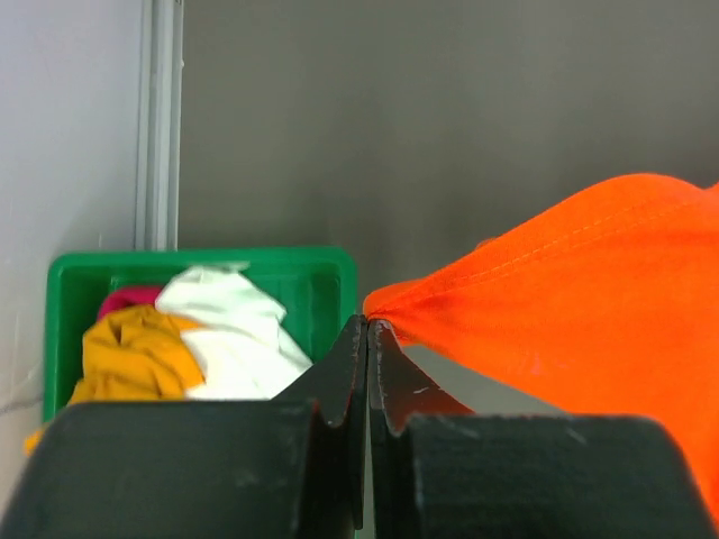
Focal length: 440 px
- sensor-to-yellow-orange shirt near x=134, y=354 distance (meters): 0.33
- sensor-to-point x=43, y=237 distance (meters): 0.34
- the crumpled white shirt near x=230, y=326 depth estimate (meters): 0.38
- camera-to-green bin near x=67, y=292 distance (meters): 0.35
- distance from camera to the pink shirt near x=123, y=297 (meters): 0.36
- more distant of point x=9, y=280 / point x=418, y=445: point x=9, y=280
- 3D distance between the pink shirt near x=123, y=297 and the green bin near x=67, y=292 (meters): 0.04
